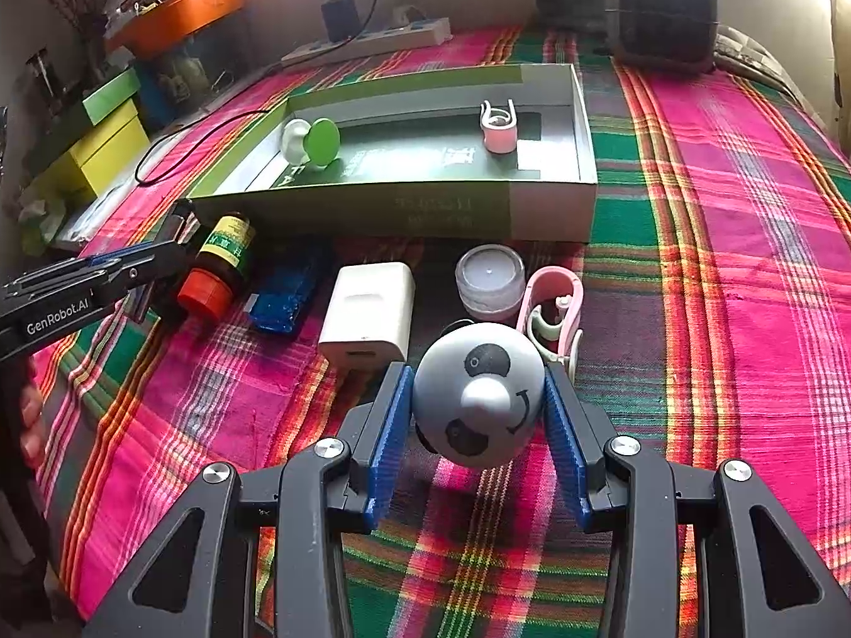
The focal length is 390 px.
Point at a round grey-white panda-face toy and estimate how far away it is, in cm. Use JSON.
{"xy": [479, 380], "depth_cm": 10.6}
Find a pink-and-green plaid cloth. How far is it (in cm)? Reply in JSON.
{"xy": [758, 318], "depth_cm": 13.6}
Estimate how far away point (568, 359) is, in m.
0.125
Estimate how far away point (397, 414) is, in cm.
9.8
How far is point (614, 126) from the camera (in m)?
0.249
